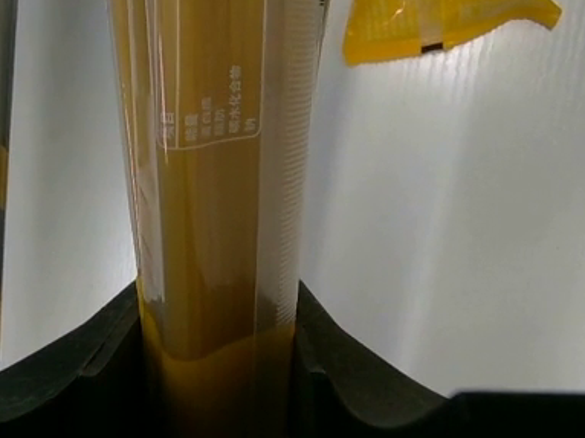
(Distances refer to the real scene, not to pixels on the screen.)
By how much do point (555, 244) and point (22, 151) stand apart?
0.292 meters

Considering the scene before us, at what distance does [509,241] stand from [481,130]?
0.185 feet

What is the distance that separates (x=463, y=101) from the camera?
0.292 metres

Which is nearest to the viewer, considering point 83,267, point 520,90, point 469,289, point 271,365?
point 271,365

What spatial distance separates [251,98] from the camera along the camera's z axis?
0.270ft

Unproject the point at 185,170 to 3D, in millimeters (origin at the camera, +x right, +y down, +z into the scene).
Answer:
(-15, -7, 82)

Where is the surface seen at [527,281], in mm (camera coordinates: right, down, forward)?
(115, 31, 304)

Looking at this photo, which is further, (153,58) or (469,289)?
(469,289)

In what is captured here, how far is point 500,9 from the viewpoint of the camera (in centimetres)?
26.6

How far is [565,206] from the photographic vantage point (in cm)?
29.4

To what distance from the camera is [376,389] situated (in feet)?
0.260

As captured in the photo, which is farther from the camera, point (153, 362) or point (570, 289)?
point (570, 289)

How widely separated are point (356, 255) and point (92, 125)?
0.163m

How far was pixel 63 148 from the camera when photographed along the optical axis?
0.335 m

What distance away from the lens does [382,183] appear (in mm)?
307

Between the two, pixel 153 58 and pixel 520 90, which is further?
pixel 520 90

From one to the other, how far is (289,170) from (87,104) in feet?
0.881

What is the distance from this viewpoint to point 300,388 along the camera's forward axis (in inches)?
3.14

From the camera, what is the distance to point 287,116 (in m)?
0.087

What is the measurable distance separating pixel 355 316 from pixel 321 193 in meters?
0.069

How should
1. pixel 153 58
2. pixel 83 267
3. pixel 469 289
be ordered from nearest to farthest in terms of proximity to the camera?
pixel 153 58 < pixel 469 289 < pixel 83 267

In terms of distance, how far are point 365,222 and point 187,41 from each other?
243 mm

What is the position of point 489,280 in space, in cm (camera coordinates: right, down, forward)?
(9.7, 3.0, 30.7)
